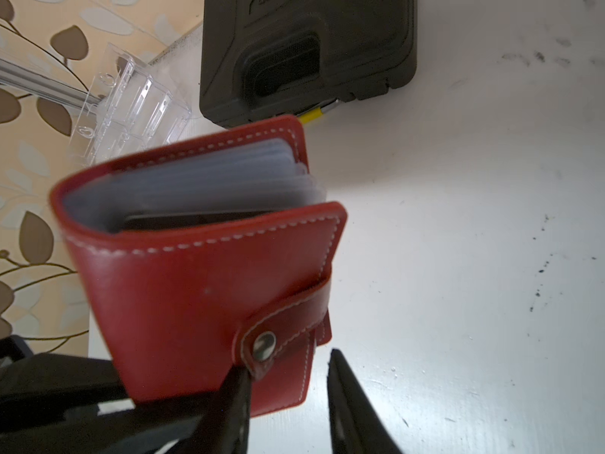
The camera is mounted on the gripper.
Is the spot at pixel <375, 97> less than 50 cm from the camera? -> Yes.
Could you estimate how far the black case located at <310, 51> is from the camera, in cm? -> Close to 23.2 cm.
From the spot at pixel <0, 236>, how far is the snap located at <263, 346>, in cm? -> My estimate is 76.6 cm.
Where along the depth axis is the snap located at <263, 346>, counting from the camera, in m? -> It's roughly 0.082 m from the lens.
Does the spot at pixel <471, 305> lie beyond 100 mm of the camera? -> Yes.
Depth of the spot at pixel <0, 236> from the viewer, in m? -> Close to 0.504 m.
